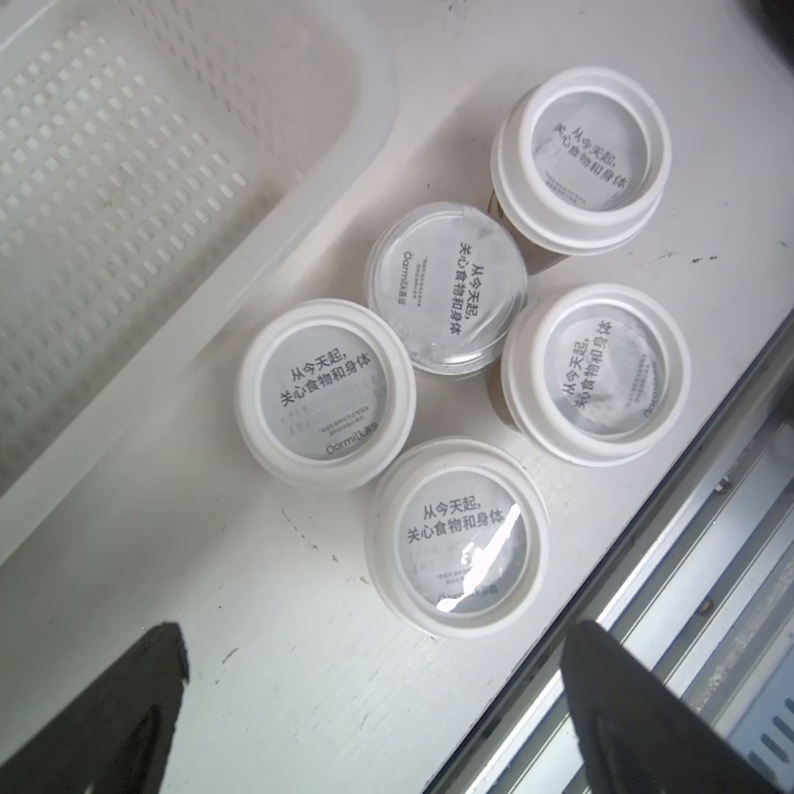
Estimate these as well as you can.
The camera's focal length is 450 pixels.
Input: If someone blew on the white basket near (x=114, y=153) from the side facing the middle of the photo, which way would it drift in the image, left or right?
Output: left
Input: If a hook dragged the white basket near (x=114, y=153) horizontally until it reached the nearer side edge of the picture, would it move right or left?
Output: left
